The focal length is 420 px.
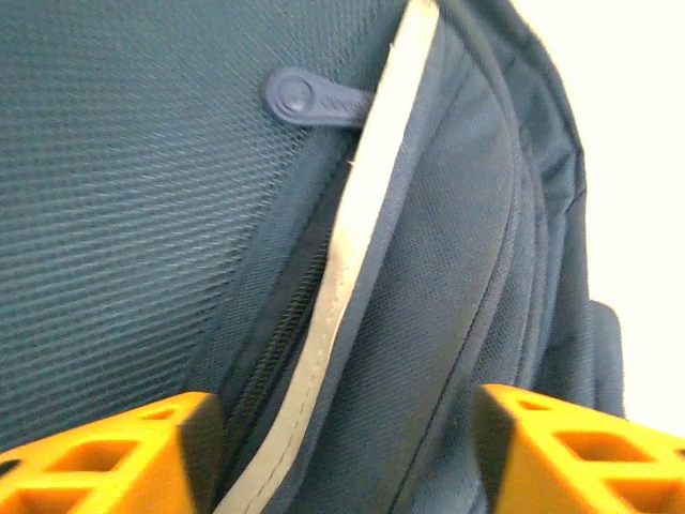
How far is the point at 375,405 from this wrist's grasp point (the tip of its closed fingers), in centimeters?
1.7

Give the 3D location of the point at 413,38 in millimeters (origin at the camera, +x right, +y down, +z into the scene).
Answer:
(21, -62, 118)

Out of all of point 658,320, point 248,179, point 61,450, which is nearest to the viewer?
point 61,450

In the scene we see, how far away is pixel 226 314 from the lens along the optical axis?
0.094 meters

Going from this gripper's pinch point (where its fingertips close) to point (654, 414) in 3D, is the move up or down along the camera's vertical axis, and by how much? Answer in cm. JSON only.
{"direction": "down", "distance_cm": 4.4}

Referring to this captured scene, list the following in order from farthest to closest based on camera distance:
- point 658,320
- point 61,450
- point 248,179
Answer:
1. point 658,320
2. point 248,179
3. point 61,450

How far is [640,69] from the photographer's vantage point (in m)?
0.232

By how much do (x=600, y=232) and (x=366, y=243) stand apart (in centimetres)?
16.5

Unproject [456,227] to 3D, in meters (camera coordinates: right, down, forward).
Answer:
(0.035, -0.009, 0.125)

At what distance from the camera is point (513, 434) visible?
7.3 centimetres

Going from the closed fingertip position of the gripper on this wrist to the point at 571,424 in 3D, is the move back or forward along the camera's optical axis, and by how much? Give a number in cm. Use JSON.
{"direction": "back", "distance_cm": 2.2}

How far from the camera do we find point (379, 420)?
10.7cm

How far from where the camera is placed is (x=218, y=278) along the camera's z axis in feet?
0.303

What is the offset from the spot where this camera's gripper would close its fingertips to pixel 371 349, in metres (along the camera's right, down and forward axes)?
(0.007, -0.010, 0.018)

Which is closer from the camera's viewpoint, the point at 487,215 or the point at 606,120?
the point at 487,215

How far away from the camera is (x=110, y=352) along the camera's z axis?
82mm

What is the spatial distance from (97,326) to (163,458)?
0.103ft

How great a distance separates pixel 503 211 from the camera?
0.129m

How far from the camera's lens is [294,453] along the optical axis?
0.330 ft

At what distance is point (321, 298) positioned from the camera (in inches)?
3.98

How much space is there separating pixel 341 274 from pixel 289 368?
0.084 ft

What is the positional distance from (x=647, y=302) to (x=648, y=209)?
0.050 meters

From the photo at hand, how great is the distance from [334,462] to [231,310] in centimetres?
4.6

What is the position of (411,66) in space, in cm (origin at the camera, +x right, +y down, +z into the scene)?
(2.0, -5.2, 11.5)

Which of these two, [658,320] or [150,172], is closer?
[150,172]

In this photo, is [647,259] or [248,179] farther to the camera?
[647,259]
